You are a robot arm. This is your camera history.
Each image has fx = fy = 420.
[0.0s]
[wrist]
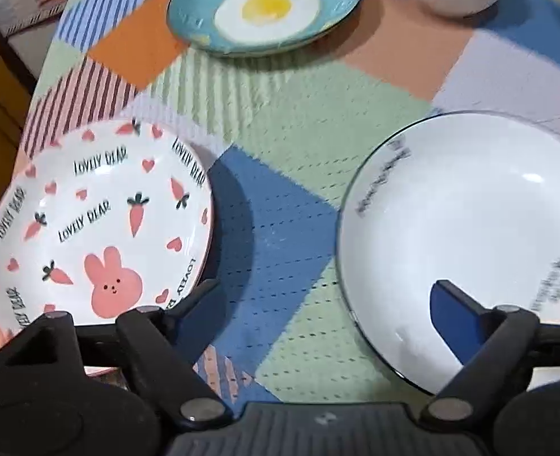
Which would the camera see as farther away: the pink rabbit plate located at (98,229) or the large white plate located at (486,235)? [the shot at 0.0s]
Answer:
pink rabbit plate
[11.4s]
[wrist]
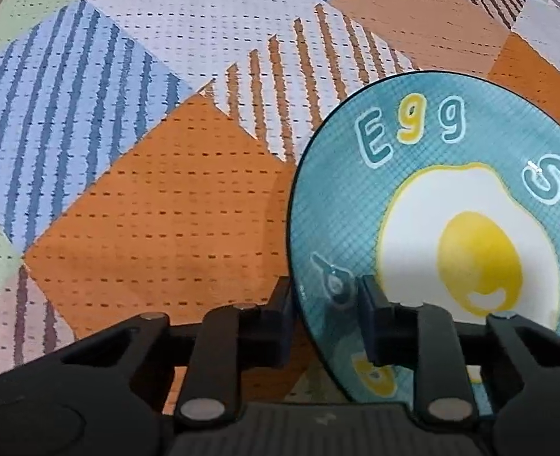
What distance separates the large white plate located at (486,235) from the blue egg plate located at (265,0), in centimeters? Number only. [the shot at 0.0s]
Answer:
33.1
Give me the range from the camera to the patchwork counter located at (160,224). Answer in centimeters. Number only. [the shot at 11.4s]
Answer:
19.0
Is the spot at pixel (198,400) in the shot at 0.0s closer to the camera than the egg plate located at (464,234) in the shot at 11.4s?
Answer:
yes
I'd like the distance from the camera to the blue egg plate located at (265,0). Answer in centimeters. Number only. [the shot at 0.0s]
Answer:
41.3
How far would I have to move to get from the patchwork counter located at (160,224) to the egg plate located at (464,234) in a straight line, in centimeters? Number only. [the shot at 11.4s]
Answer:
14.9
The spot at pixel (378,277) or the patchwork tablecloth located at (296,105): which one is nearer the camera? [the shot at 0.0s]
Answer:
spot at pixel (378,277)
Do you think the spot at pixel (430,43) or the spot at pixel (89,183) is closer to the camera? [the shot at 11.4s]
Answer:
spot at pixel (89,183)
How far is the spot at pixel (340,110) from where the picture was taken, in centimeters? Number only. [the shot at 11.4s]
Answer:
18.8
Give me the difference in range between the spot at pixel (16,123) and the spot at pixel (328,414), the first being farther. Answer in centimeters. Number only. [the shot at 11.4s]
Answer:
13.0
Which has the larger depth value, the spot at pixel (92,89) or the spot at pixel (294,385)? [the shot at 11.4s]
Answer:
spot at pixel (92,89)
